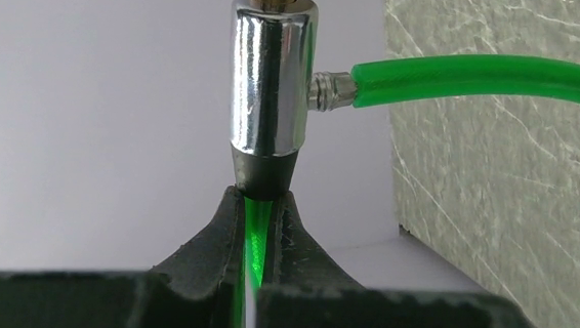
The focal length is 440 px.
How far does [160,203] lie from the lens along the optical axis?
2.650ft

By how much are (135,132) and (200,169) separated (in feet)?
0.429

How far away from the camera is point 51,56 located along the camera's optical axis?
0.701m

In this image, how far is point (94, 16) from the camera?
27.63 inches

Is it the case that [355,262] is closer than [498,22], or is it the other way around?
[498,22]

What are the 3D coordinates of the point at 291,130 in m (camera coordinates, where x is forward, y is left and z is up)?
(0.123, 0.000, 0.009)

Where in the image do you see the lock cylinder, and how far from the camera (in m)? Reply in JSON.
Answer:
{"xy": [272, 73], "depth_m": 0.112}

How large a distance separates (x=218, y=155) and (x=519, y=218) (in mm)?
496

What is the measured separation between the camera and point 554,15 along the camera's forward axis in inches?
18.13

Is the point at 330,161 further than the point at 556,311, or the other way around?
the point at 330,161

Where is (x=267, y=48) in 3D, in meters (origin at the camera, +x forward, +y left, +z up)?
(0.108, 0.005, 0.028)

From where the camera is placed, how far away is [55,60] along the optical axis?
0.704 m

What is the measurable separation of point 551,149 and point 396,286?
0.370 m

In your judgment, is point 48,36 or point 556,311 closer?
point 556,311

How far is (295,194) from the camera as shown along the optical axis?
2.859ft

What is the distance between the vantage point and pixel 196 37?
0.750 m

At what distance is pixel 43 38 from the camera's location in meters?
0.691

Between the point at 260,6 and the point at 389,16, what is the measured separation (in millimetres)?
754
